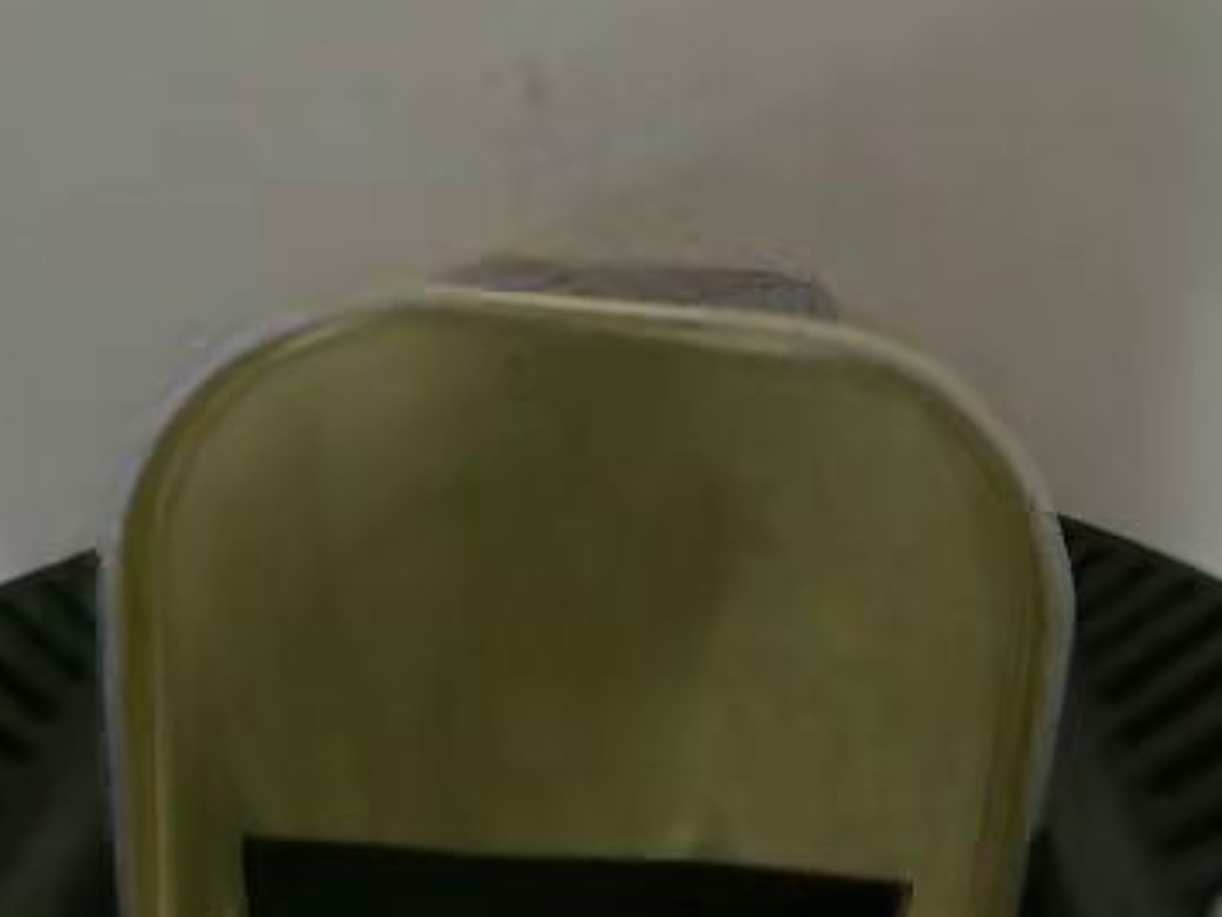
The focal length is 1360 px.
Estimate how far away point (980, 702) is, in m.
0.080
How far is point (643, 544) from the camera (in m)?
0.078
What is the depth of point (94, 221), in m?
0.122
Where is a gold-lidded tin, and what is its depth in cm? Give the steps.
Position in the image: (537, 609)
Endpoints: (118, 777), (1041, 777)
Apparent size = 1041 - 118 = 923 px
True size ~ 5.4 cm
Depth = focal length * true size / apparent size = 1360 * 5.4 / 923 = 8.0 cm
